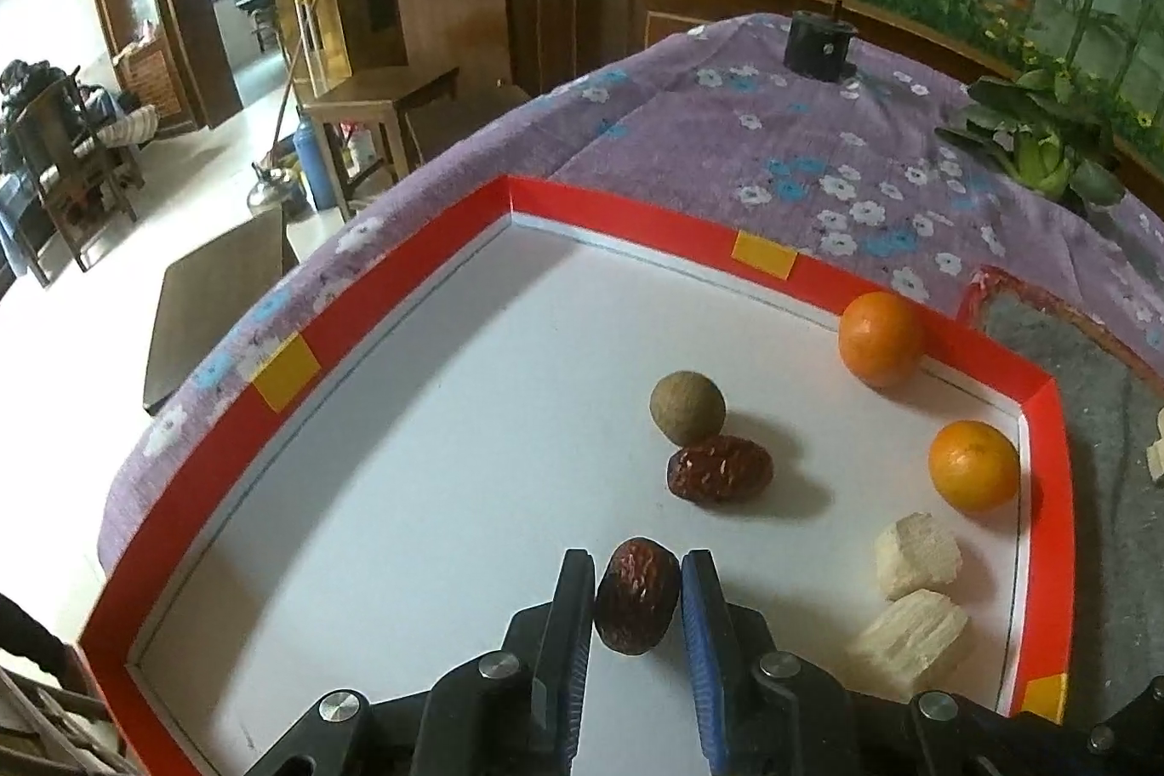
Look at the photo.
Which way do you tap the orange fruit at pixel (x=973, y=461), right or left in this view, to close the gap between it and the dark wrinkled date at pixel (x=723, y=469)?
Left.

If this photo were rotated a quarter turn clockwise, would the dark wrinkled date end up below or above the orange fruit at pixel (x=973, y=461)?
Above.

